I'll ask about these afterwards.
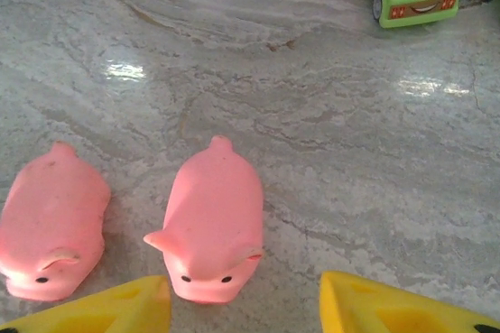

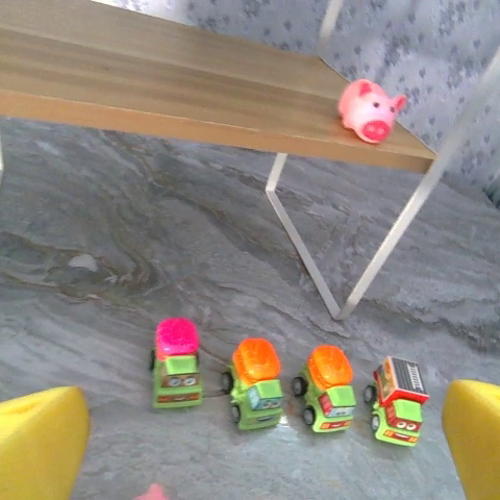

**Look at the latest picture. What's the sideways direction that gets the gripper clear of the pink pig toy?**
Left.

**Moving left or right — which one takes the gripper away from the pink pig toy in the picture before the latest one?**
Right.

